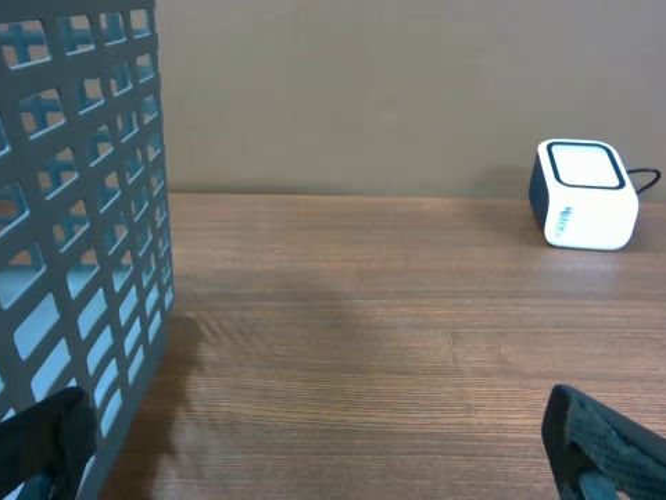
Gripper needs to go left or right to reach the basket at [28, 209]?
Left

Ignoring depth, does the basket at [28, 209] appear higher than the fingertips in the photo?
Yes

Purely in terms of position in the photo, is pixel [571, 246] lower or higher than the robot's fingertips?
Higher

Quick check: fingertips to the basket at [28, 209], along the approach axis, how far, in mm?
75mm

